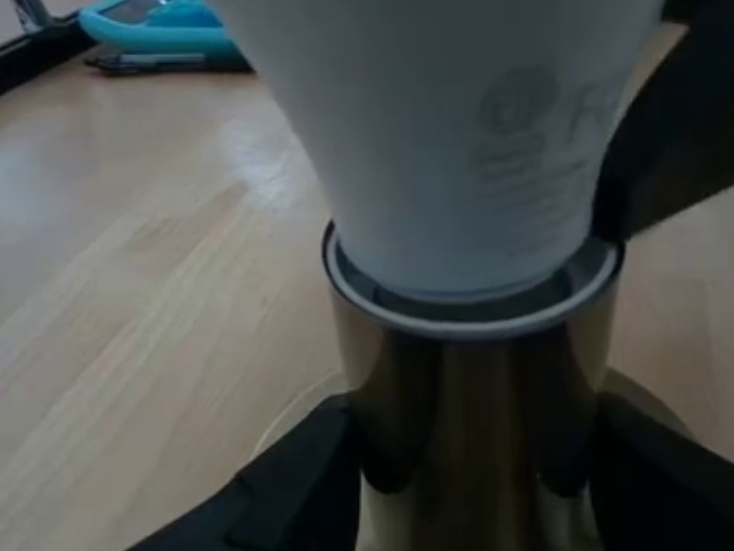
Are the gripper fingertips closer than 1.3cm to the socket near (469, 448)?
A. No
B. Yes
A
